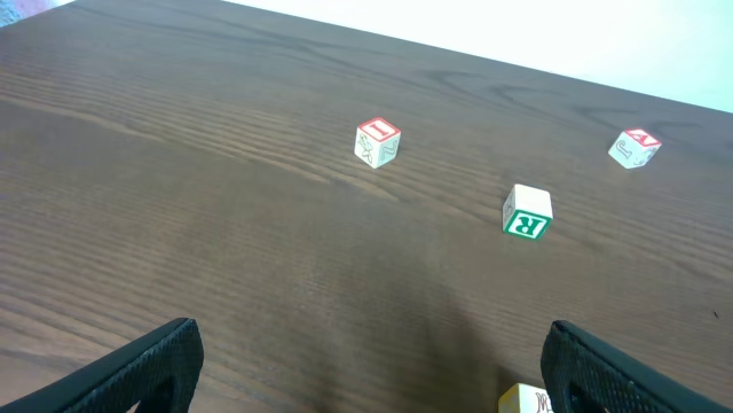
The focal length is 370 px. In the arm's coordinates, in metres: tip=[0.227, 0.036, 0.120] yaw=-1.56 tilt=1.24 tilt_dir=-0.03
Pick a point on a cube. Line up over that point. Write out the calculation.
Cube: pixel (378, 135)
Spot straight below the gripper: below the picture
Gap right in the picture ≈ 0.020 m
Gap up in the picture ≈ 0.236 m
Picture right, in the arm's axes = (cos(yaw), sin(yaw)) = (cos(-1.56), sin(-1.56)) = (0.011, -1.000)
Picture up, in the arm's axes = (-sin(yaw), cos(yaw)) = (1.000, 0.011)
Move = gap right × picture right + gap up × picture up = 0.020 × (0.011, -1.000) + 0.236 × (1.000, 0.011) = (0.236, -0.017) m
Goal = tip + move = (0.227, 0.036) + (0.236, -0.017) = (0.463, 0.019) m
Length of the move = √(0.236² + (-0.017)²) = 0.237 m
Already lined up (within 0.02 m)? 0.237 ≥ 0.02, so no
